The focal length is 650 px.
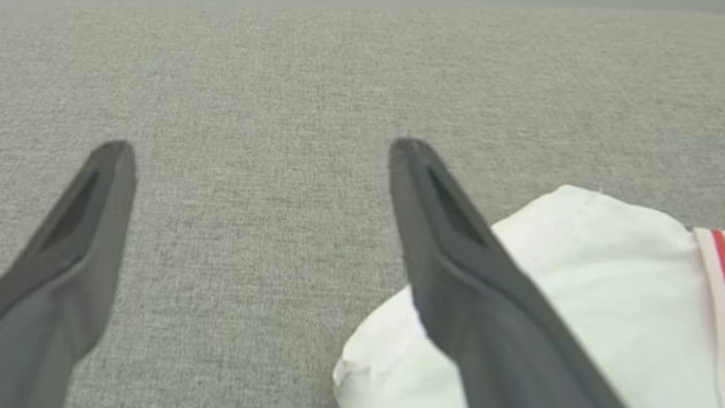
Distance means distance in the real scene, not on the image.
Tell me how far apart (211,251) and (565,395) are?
0.556 feet

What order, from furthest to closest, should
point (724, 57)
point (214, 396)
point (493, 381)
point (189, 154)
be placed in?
point (724, 57), point (189, 154), point (214, 396), point (493, 381)

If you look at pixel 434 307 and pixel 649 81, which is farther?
pixel 649 81

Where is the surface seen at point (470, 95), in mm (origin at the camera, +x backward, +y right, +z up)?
(-307, 49, 51)

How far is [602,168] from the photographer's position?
0.28 meters

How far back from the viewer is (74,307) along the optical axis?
7.3 centimetres

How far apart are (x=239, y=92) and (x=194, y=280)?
0.11m

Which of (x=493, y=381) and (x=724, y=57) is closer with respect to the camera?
(x=493, y=381)

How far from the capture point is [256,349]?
0.20 meters

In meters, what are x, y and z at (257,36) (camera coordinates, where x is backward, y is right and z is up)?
(-0.339, -0.056, 0.092)

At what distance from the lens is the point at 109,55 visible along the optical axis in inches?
12.21

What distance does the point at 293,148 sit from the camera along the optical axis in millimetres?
266

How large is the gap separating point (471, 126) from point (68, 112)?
0.18 m

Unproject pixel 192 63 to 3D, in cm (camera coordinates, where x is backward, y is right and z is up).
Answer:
(-30.8, -8.5, 7.1)

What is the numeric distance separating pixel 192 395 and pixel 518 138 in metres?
0.17

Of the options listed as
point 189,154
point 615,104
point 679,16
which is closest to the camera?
point 189,154

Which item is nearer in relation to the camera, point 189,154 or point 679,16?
point 189,154

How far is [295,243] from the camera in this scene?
22.9cm

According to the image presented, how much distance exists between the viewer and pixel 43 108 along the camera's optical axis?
27.2cm

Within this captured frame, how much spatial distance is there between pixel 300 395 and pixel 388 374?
0.03 meters

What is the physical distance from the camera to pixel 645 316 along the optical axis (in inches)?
8.60

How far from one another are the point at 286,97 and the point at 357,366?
0.14 m

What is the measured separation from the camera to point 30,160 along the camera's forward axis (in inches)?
9.64
